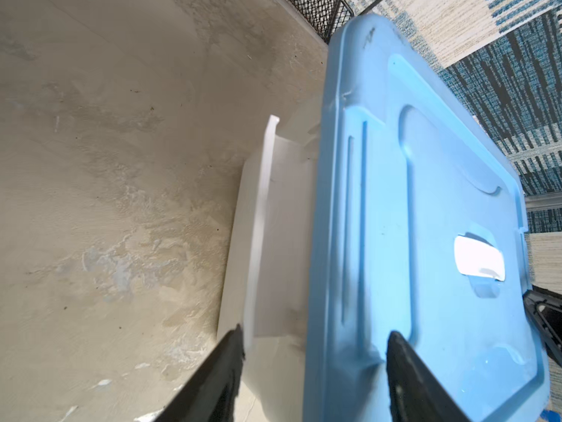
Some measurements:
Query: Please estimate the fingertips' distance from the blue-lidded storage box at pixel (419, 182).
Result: 0.106 m.
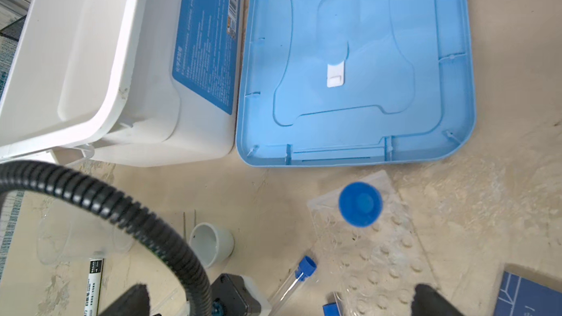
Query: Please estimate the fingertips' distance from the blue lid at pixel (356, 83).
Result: 0.242 m.
